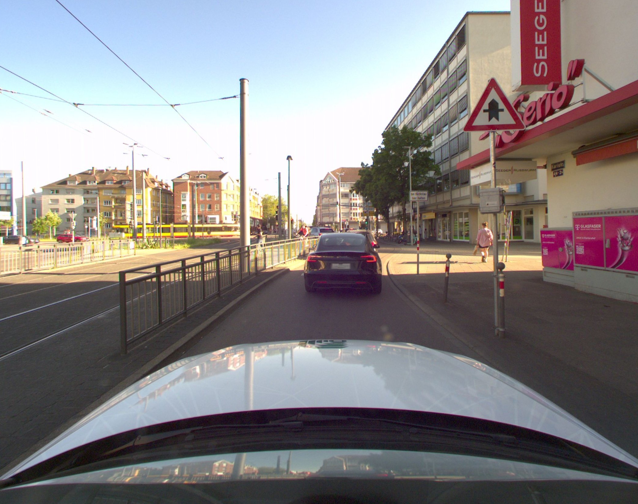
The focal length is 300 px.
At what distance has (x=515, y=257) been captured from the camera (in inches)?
587

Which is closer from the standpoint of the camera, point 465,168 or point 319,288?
point 319,288

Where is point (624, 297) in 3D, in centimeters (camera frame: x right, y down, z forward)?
(576, 84, 568)

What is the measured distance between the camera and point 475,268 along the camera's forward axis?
1054cm

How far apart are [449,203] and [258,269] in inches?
1013

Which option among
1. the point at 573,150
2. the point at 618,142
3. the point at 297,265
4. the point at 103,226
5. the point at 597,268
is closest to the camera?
the point at 618,142

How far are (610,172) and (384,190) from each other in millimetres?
21356

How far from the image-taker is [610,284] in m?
5.89

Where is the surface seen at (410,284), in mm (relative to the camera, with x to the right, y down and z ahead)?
(2410, 826, 7826)

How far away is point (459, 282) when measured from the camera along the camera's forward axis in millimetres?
8039

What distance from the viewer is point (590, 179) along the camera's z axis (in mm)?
6659

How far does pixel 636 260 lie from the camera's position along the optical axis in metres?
5.40

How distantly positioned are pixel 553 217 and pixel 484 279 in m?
2.35

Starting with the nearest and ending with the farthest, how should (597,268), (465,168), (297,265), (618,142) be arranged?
(618,142), (597,268), (465,168), (297,265)

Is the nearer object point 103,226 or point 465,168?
point 465,168

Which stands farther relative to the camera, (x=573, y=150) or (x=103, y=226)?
(x=103, y=226)

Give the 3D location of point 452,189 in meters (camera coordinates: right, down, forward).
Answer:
(13.09, -6.09, 28.63)

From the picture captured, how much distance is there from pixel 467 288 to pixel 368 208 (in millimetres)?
42190

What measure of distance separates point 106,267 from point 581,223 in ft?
50.6

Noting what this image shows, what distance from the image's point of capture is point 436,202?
3252 centimetres

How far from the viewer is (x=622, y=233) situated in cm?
558

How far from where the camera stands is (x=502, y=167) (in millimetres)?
7976

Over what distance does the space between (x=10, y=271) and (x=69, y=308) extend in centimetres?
901
